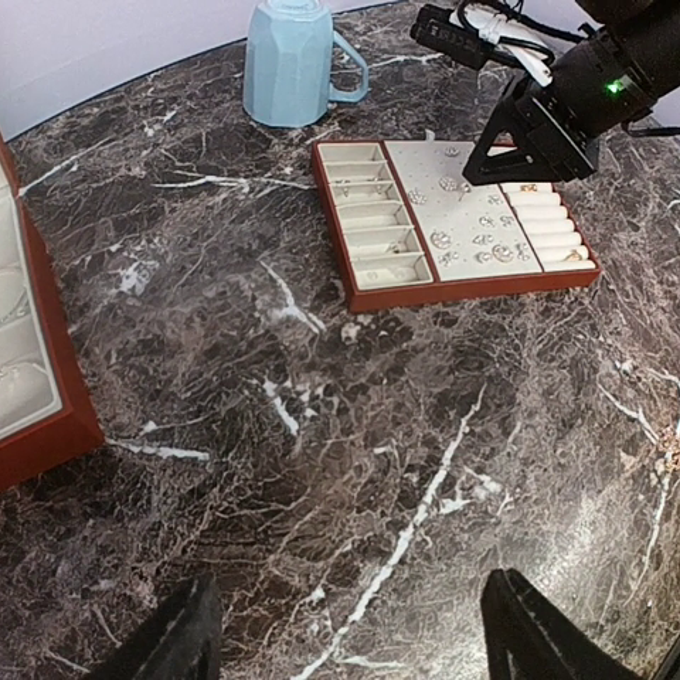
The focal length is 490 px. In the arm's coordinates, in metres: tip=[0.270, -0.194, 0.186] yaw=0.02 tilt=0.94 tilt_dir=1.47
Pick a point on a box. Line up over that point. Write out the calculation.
Box: pixel (421, 237)
Going straight down, the gripper lands at: (303, 594)
Error right in the picture ≈ 0.078 m
Error up in the picture ≈ 0.235 m
Picture right, in the arm's axes = (cos(yaw), sin(yaw)) = (cos(0.02), sin(0.02)) = (1.000, 0.020)
Picture up, in the arm's axes = (-sin(yaw), cos(yaw)) = (-0.020, 1.000)
Move = error right × picture right + error up × picture up = 0.078 × (1.000, 0.020) + 0.235 × (-0.020, 1.000) = (0.073, 0.237) m
Goal = tip + move = (0.270, -0.194) + (0.073, 0.237) = (0.343, 0.043) m
Length of the move = √(0.073² + 0.237²) = 0.248 m
Lined up before moving (within 0.02 m)? 0.248 ≥ 0.02, so no
